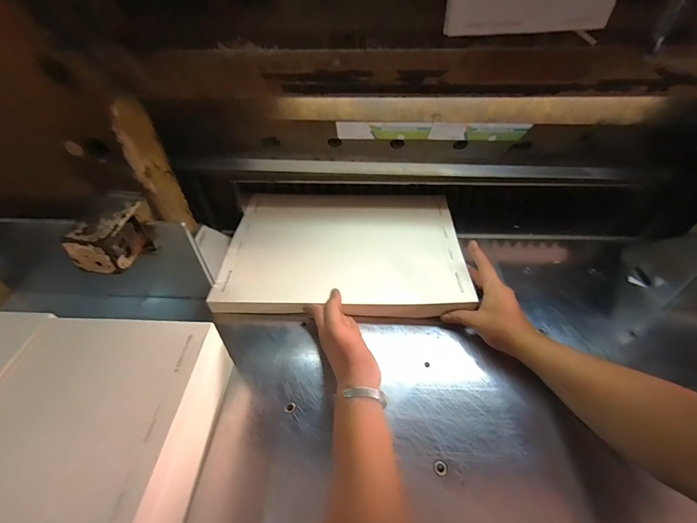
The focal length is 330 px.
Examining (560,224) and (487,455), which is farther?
(560,224)

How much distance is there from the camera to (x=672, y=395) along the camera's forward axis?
0.324m

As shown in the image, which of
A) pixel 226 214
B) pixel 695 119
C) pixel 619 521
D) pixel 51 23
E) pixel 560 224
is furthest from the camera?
pixel 560 224

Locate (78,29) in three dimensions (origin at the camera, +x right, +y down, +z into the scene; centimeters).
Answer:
(-23.2, -20.0, 28.6)

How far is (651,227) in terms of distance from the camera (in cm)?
66.2

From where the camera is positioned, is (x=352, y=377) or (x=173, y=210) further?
(x=173, y=210)

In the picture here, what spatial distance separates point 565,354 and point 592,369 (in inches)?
1.35

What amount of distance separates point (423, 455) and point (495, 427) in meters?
0.103

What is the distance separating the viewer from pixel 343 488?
356mm

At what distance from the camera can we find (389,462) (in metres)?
0.360

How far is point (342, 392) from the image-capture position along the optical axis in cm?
39.5

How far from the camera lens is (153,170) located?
0.486 m

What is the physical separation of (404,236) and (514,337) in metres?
0.287

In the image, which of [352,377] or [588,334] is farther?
[588,334]

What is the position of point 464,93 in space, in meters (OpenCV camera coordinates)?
(0.130, -0.187, 0.372)

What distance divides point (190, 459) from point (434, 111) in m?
0.525

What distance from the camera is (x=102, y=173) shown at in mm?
472

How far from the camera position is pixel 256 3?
285 millimetres

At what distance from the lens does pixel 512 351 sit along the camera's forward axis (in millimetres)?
466

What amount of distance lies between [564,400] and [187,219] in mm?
620

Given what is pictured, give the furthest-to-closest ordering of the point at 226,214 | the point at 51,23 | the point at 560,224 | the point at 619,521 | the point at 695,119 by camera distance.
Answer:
the point at 560,224, the point at 226,214, the point at 695,119, the point at 619,521, the point at 51,23

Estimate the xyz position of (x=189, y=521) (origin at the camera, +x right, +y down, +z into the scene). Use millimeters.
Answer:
(-181, 296, 379)

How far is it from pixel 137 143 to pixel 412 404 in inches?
20.22
